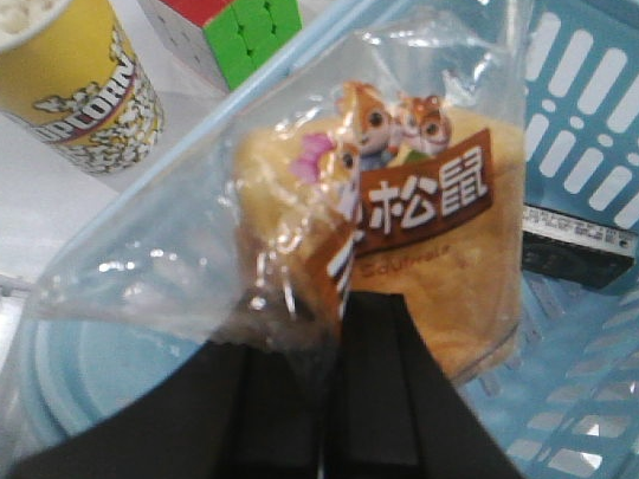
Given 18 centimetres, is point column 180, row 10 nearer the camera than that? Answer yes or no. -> No.
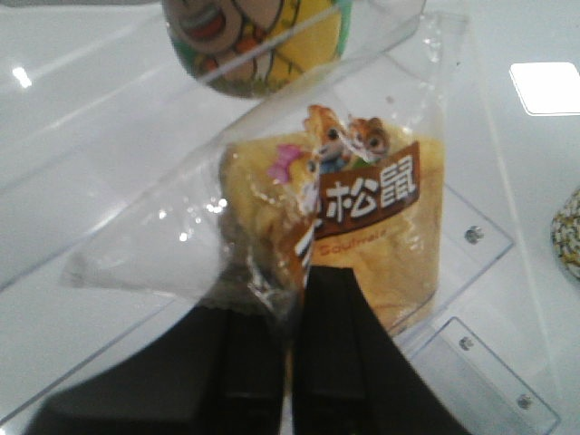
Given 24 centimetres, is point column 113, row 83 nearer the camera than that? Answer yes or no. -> No.
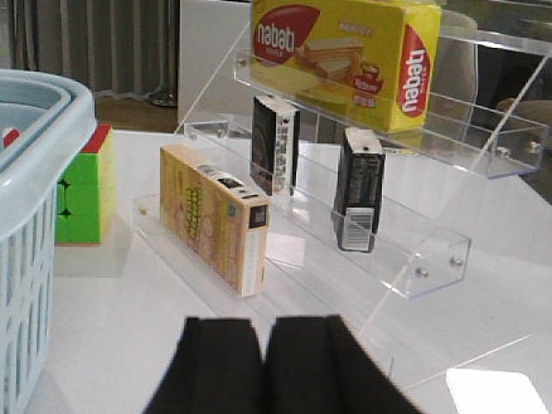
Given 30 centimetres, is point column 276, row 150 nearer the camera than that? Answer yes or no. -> No.
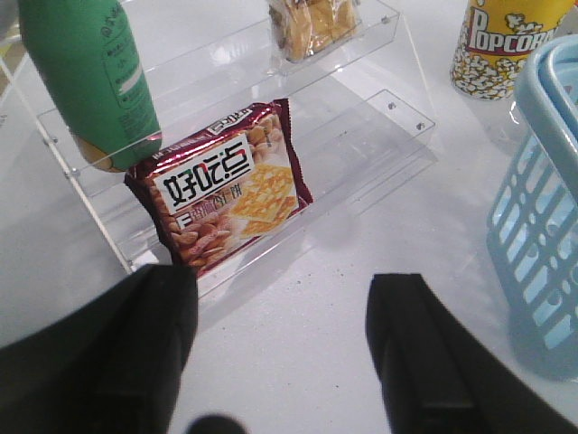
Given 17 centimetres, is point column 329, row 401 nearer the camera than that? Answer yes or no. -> No.
